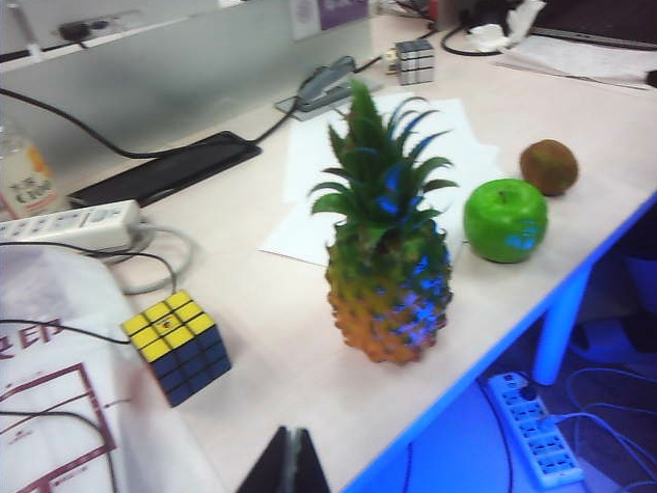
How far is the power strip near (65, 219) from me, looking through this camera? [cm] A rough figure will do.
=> It's roughly 55 cm from the lens.
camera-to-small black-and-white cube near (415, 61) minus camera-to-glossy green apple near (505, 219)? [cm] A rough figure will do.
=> Close to 40 cm.
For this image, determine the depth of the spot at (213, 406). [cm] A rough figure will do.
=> The camera is 39 cm from the spot at (213, 406).
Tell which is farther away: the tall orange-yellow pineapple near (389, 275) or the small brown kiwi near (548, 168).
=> The small brown kiwi is further away.
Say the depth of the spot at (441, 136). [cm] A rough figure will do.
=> I'd estimate 69 cm.
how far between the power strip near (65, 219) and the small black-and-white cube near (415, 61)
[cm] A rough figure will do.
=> roughly 61 cm
